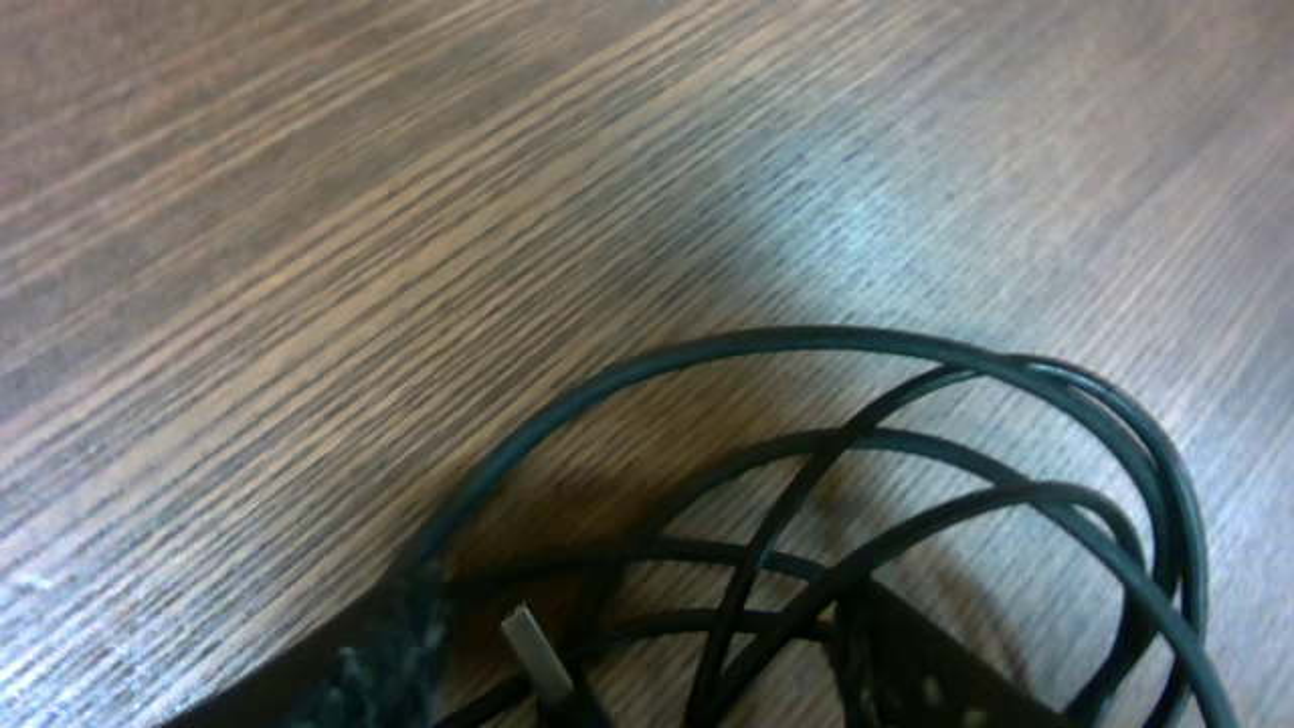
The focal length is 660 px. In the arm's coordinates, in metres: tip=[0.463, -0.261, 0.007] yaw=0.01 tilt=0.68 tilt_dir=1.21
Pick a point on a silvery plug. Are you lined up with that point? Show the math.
Silvery plug: at (530, 648)
Spot straight below the gripper: (614, 580)
Offset right in the picture ≈ -0.014 m
Offset up in the picture ≈ -0.009 m
Picture right, in the arm's axes = (cos(yaw), sin(yaw)) = (cos(0.01), sin(0.01)) = (1.000, 0.010)
Picture up, in the arm's axes = (-sin(yaw), cos(yaw)) = (-0.010, 1.000)
Move = offset right · picture right + offset up · picture up = -0.014 · (1.000, 0.010) + (-0.009) · (-0.010, 1.000) = (-0.014, -0.009) m
Goal = tip + move = (0.463, -0.261) + (-0.014, -0.009) = (0.449, -0.270) m
Distance to move = √((-0.014)² + (-0.009)²) = 0.017 m
Lined up (within 0.02 m)? 0.017 < 0.02, so yes
